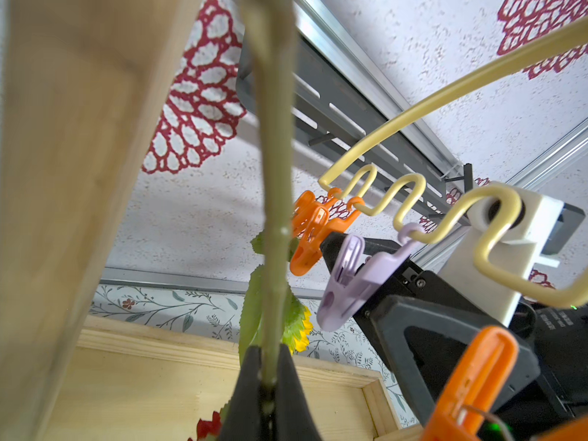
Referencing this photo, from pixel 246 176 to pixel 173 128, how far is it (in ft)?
0.407

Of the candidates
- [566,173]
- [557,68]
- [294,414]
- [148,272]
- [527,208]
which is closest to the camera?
[294,414]

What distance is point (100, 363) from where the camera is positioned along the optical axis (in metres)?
0.278

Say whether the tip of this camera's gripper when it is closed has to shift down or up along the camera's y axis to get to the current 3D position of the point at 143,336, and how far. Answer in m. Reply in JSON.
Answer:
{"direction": "down", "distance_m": 0.084}

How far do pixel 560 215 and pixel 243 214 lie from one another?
37.2 centimetres

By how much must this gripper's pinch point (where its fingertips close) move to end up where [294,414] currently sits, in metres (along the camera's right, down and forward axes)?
(0.008, -0.004, -0.033)

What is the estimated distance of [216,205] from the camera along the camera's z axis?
0.399 m

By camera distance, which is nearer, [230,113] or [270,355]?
[270,355]

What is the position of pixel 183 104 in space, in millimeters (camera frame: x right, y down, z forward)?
(-130, -127, 279)

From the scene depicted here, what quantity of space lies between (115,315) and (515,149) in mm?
853

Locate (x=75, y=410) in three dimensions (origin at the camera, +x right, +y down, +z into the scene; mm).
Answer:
(-230, 188, 241)

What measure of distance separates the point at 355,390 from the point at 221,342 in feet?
1.068

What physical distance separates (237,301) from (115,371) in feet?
0.751

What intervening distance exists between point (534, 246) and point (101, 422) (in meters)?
0.406

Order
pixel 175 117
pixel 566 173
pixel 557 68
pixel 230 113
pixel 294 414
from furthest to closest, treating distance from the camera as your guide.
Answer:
pixel 566 173
pixel 557 68
pixel 230 113
pixel 175 117
pixel 294 414

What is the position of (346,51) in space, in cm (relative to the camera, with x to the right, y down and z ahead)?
(5.6, -17.3, 27.3)

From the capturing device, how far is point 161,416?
0.287 meters

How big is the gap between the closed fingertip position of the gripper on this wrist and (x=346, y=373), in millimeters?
454

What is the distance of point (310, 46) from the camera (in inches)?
10.21

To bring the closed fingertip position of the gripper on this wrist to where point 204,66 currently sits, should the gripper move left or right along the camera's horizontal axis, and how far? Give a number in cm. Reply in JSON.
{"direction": "left", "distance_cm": 9.0}

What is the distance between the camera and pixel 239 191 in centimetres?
39.7

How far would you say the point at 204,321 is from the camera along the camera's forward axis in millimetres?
417

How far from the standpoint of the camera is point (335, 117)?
10.70 inches

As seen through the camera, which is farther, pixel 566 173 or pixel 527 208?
pixel 566 173

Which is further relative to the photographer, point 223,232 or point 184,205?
point 223,232

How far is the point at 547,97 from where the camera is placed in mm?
517

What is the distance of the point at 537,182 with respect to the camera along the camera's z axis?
670mm
